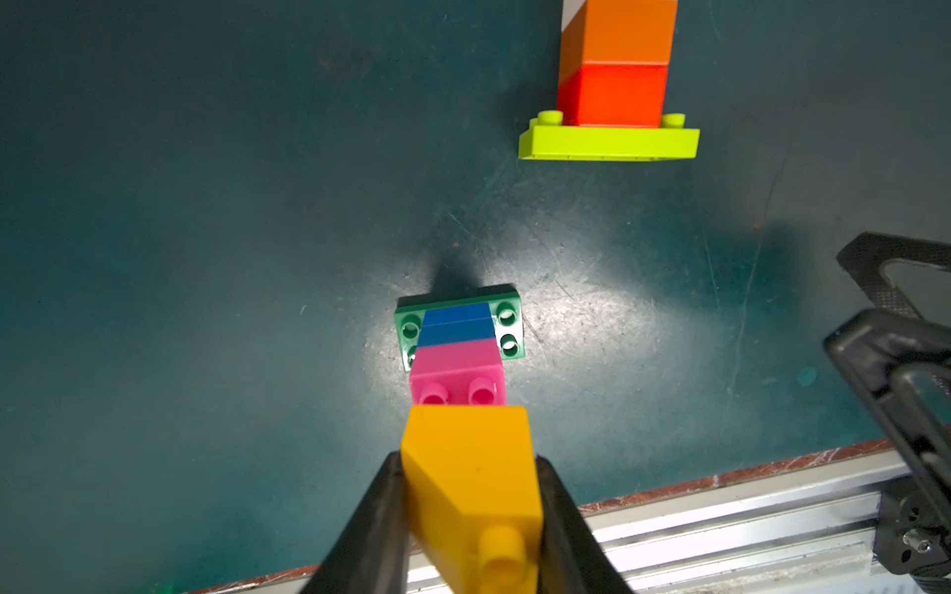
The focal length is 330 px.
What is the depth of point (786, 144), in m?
0.153
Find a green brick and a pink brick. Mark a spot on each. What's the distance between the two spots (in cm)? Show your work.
Green brick: at (503, 302), depth ≈ 16.4 cm
Pink brick: at (457, 374), depth ≈ 11.6 cm
Gap in the image plane ≈ 3.0 cm
Depth gap = 16.4 − 11.6 = 4.8 cm
Total distance = √(gap in the image plane² + depth gap²) = √(3.0² + 4.8²) = 5.7 cm
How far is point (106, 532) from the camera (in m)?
0.209
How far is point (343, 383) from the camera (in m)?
0.183
